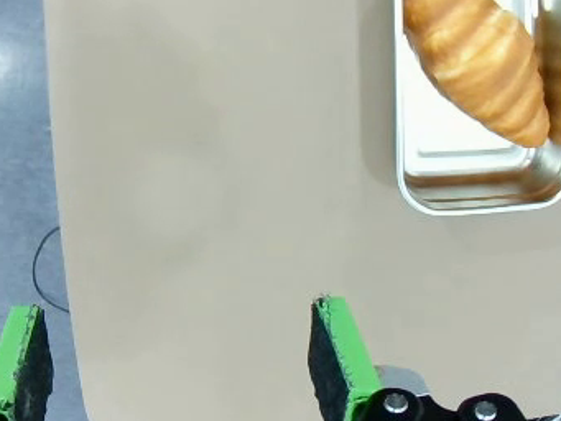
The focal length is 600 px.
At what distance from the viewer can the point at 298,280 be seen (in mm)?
443

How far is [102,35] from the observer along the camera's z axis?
0.381 metres

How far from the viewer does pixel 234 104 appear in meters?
0.400

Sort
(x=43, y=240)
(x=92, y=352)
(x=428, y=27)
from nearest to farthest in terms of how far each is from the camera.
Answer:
(x=428, y=27)
(x=92, y=352)
(x=43, y=240)

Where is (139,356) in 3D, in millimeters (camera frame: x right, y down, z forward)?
(-111, 119, 462)

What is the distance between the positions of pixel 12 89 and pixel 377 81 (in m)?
1.131

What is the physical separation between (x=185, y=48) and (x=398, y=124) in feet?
0.491

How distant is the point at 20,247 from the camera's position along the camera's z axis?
1.398 metres

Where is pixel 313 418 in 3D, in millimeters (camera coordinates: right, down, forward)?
(31, 175, 484)

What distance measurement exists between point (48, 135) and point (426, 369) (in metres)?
1.116

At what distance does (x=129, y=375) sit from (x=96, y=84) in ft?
0.778

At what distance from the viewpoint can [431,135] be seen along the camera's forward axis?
0.410m

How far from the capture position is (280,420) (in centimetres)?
48.4

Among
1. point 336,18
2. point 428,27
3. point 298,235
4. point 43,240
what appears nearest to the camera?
point 428,27

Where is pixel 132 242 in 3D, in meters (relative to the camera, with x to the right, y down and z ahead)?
(-0.109, 0.024, 0.430)

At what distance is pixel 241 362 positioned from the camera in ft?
1.524

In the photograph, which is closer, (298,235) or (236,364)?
(298,235)

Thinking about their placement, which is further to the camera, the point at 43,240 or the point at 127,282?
the point at 43,240

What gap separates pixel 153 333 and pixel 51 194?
1018mm

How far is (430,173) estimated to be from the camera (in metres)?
0.418

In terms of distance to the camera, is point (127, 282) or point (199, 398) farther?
point (199, 398)

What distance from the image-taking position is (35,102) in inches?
50.56

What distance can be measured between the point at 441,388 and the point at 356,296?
0.120 metres
